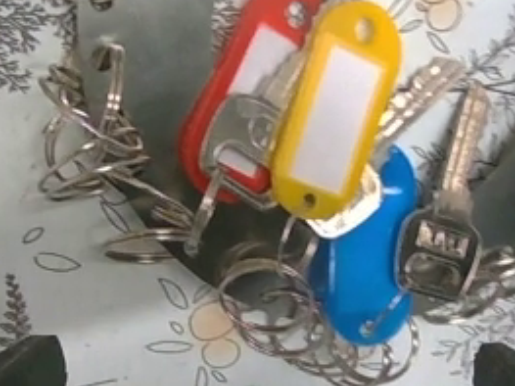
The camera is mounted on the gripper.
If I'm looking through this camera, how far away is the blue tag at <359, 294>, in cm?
It's 18.0cm away.
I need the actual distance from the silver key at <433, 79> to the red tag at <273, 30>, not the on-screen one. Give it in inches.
The distance is about 1.7in.
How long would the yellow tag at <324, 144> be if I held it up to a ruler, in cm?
Best guess, 4.8cm.
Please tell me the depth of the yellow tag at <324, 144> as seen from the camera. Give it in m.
It's 0.168m away.
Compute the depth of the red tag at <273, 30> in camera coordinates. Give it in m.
0.161m from the camera.
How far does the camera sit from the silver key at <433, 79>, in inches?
It's 7.1in away.
